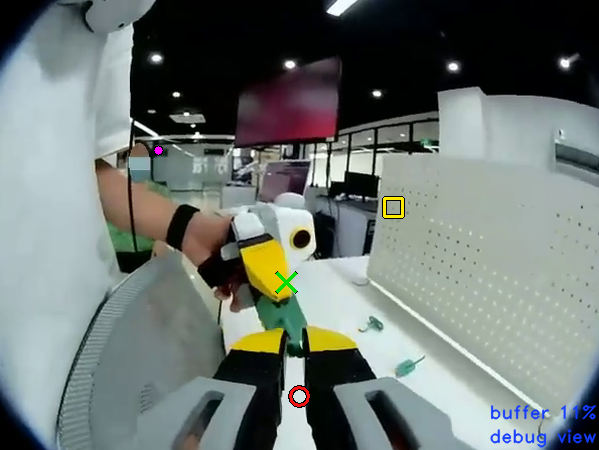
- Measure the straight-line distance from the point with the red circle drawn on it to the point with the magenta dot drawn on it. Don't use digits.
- six thousand one hundred fifty-two millimetres
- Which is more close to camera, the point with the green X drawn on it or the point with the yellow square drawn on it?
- the point with the green X drawn on it
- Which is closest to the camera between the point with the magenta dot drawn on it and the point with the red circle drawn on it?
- the point with the red circle drawn on it
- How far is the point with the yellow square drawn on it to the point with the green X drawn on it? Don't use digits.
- four hundred eighty-eight millimetres
